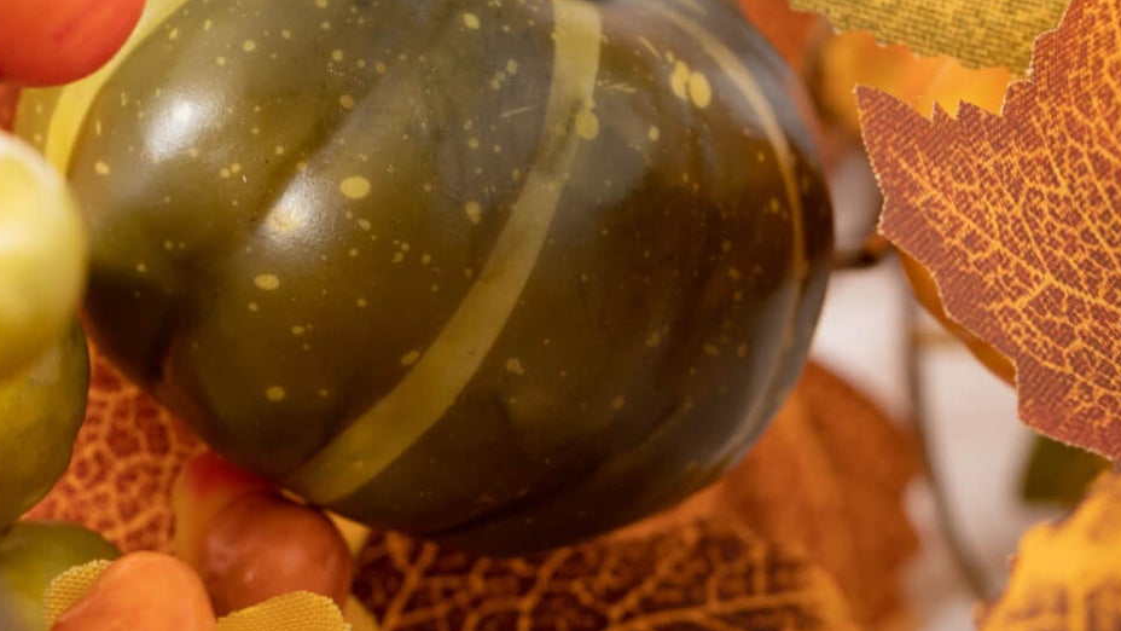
<question>The point at x=628, y=68 is how far from the camera? Use centimeters.</question>
<answer>23.9 centimeters from the camera.</answer>
<question>Please tell me the depth of the point at x=179, y=168 as seen from the camera. Use centimeters.</question>
<answer>22.8 centimeters, roughly.</answer>
<question>Camera distance of the green pumpkin seen at x=435, y=181? Use centimeters.</question>
<answer>That's 22.7 centimeters.</answer>
<question>Can you measure the artificial leaf seen at x=610, y=617 to the green pumpkin seen at x=435, y=181? Use centimeters.</question>
<answer>roughly 5.1 centimeters</answer>
<question>In this picture, how far from the camera is the artificial leaf seen at x=610, y=617? Use centimeters.</question>
<answer>That's 25.4 centimeters.</answer>
<question>how far away is the point at x=596, y=590 from the point at x=744, y=496
Use centimeters.</question>
<answer>Estimated: 3.4 centimeters.</answer>
<question>Could you estimate how far the point at x=744, y=496 is from the camera? Use centimeters.</question>
<answer>About 28.6 centimeters from the camera.</answer>
